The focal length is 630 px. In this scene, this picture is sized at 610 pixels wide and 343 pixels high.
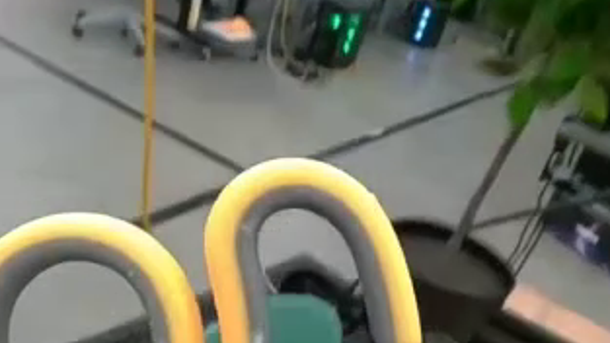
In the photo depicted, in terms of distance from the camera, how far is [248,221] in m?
0.104

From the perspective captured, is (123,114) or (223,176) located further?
(123,114)

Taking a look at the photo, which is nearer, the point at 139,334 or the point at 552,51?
the point at 552,51

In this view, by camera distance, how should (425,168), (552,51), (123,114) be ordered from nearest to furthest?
(552,51) < (123,114) < (425,168)

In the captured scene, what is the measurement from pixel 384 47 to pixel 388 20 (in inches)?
12.15

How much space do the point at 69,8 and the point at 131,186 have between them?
2.406 m

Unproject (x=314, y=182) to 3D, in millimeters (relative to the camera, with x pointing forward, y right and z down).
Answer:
(105, 2, 2)

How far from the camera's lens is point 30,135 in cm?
261.2

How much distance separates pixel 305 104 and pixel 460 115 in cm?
143.1

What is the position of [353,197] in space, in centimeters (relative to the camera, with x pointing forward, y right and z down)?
(10.5, 0.8, 0.5)

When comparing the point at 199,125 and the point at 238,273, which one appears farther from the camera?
the point at 199,125

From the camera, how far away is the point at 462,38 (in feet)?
21.474

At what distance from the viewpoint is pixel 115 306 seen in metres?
1.789

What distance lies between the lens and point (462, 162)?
12.480ft

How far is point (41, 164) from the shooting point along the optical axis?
2.424 meters

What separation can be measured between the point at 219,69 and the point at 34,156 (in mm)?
1827

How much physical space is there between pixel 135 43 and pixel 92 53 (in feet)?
1.341

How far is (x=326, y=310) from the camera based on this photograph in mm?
369

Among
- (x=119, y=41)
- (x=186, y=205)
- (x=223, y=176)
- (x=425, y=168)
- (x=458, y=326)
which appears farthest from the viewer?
(x=119, y=41)

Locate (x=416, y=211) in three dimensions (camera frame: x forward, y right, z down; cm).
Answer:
(297.5, 52.8, 19.2)

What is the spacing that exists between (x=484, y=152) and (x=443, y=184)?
858mm

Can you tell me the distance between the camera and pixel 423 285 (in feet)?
1.579

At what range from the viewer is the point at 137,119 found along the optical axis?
303.5cm
